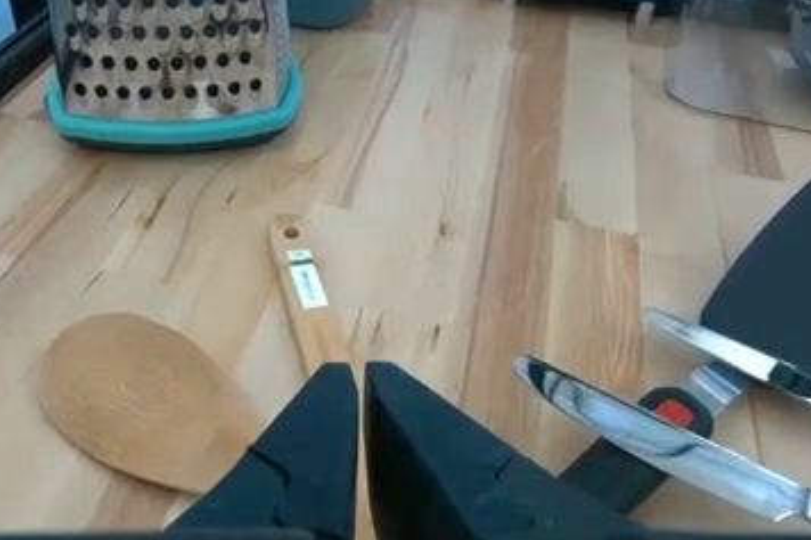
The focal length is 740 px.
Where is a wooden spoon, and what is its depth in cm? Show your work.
Position in the image: (142, 399)
Edge pixels: (105, 466), (159, 323)
Size in the image = √((159 - 105)² + (466 - 323)²) = 153 px
Real size ≈ 6.6 cm
Depth = focal length · real size / size in the image = 740 · 6.6 / 153 = 31.9 cm
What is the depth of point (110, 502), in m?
0.280
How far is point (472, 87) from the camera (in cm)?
51.0
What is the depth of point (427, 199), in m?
0.419
